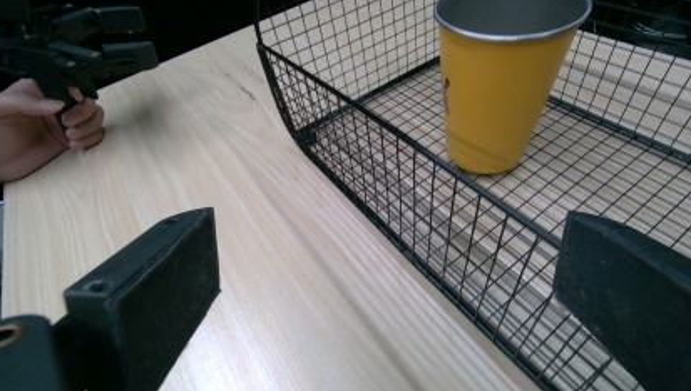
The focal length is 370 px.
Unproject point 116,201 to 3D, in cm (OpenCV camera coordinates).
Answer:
(-21.1, 0.5, 33.4)

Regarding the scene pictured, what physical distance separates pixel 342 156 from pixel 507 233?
0.495 ft

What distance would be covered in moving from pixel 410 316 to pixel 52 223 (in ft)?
1.069

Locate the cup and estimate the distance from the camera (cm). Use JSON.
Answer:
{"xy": [504, 86], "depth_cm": 20.7}

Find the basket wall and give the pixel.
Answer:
(372, 161)

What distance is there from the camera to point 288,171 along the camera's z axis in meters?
0.325

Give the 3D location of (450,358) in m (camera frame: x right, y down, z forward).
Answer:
(0.059, 0.091, 0.203)

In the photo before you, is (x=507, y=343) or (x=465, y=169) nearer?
(x=507, y=343)

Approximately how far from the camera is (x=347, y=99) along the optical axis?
203mm

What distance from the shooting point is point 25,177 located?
0.380 metres

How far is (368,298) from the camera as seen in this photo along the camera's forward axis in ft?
0.769

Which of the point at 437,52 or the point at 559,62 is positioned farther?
the point at 437,52

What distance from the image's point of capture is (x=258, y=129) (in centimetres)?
37.5

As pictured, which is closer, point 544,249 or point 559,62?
point 559,62

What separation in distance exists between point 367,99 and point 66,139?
1.075 ft

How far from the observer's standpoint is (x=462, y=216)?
263mm

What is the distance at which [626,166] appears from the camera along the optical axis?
267mm

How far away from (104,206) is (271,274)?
19.0cm

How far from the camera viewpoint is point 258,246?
276 millimetres
